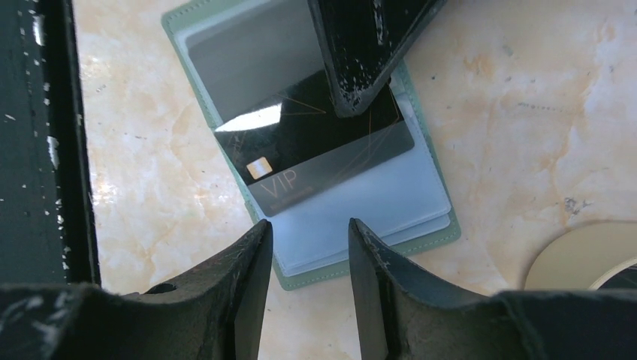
Relative to the gripper, how far over to the left or right is the tan tray located at 578,256? Report lengths in cm. 12.1 centimeters to the right
How far ahead of the fingertips is the black glossy rectangular credit card located at 315,142, measured along the gripper's pointing direction? Report lengths in cm. 3.9 centimeters
how far is the black glossy rectangular credit card located at 315,142 off the gripper centerline, left or right? Report lengths in cm. 0.3 centimeters to the right
